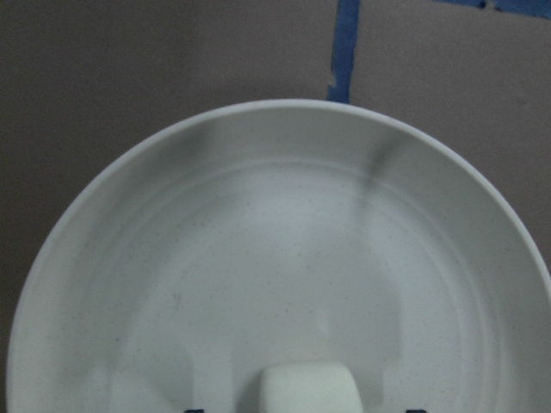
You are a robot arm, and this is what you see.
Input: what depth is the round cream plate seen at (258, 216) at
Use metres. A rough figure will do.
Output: 0.17 m
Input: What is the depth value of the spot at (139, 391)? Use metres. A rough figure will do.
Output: 0.17 m
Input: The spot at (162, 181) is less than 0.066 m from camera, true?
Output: No
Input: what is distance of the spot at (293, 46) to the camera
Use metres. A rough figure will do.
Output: 0.17 m
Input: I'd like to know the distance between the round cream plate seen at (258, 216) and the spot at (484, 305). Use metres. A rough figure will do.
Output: 0.10 m
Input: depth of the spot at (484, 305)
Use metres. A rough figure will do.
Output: 0.17 m
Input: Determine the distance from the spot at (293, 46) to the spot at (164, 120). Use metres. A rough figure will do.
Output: 0.06 m
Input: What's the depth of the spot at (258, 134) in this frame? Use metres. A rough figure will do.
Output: 0.16 m
